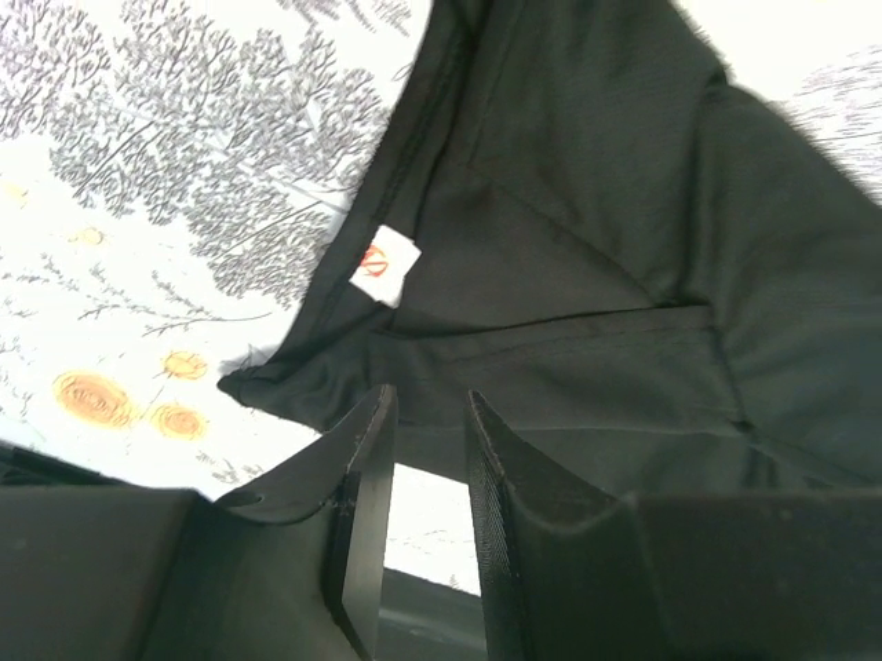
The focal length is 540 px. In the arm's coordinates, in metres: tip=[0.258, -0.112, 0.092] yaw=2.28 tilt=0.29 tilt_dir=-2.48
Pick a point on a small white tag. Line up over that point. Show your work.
Small white tag: at (390, 258)
Spot straight below the gripper: (425, 276)
Error right in the picture ≈ -0.013 m
Error up in the picture ≈ 0.007 m
Picture right, in the arm's axes = (cos(yaw), sin(yaw)) = (cos(2.28), sin(2.28)) = (-0.651, 0.759)
Picture up, in the arm's axes = (-sin(yaw), cos(yaw)) = (-0.759, -0.651)
Move = error right × picture right + error up × picture up = -0.013 × (-0.651, 0.759) + 0.007 × (-0.759, -0.651) = (0.003, -0.014) m
Target = tip + move = (0.258, -0.112) + (0.003, -0.014) = (0.261, -0.126) m
Distance to move = √(0.003² + (-0.014)²) = 0.014 m
Lined up already (within 0.02 m)? 0.014 < 0.02, so yes
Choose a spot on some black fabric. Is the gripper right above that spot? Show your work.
Black fabric: at (648, 271)
Spot straight below the gripper: (425, 276)
Error right in the picture ≈ 0.086 m
Error up in the picture ≈ 0.002 m
Picture right, in the arm's axes = (cos(yaw), sin(yaw)) = (cos(2.28), sin(2.28)) = (-0.651, 0.759)
Picture up, in the arm's axes = (-sin(yaw), cos(yaw)) = (-0.759, -0.651)
Move = error right × picture right + error up × picture up = 0.086 × (-0.651, 0.759) + 0.002 × (-0.759, -0.651) = (-0.058, 0.064) m
Target = tip + move = (0.258, -0.112) + (-0.058, 0.064) = (0.200, -0.048) m
Distance to move = √((-0.058)² + 0.064²) = 0.086 m
Lined up (within 0.02 m)? 0.086 ≥ 0.02, so no
